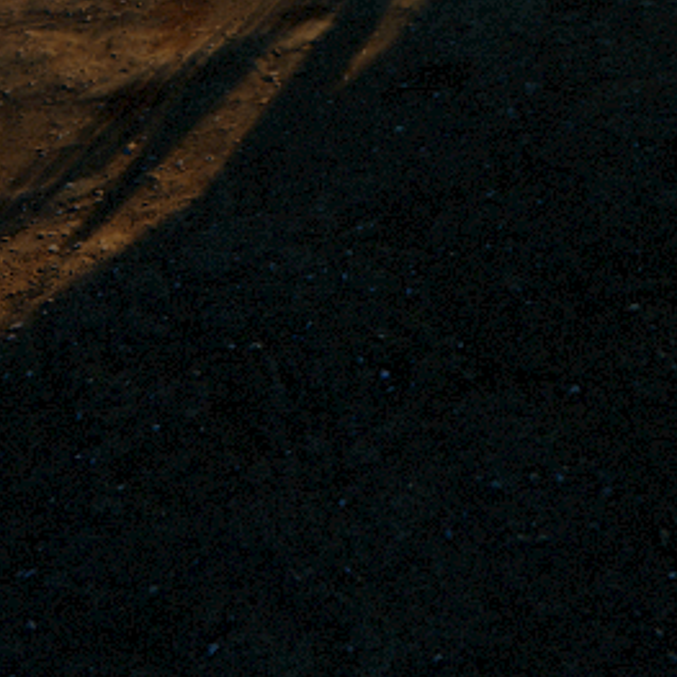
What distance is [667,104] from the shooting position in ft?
18.6

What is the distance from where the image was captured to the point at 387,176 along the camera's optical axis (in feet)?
19.6

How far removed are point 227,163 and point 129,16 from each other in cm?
315

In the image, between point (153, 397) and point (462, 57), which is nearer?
point (153, 397)

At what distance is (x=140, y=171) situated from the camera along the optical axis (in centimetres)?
675

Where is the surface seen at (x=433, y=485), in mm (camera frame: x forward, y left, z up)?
(4362, -510, -713)

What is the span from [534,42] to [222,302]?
347cm

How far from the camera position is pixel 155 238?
6.12m

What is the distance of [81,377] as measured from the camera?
5475mm

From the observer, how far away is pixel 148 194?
654 cm

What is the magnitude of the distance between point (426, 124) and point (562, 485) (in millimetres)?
3229

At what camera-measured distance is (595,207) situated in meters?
5.23

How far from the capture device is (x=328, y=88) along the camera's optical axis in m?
6.91

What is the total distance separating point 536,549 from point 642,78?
3.82 m

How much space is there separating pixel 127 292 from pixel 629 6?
4768 millimetres

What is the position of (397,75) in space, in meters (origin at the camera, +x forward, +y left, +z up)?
(6.79, -0.51, 2.25)

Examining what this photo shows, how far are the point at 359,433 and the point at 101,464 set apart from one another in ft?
4.80

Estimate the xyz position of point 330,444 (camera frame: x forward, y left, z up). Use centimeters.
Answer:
(470, 1, -54)

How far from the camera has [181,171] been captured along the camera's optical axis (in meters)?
6.62
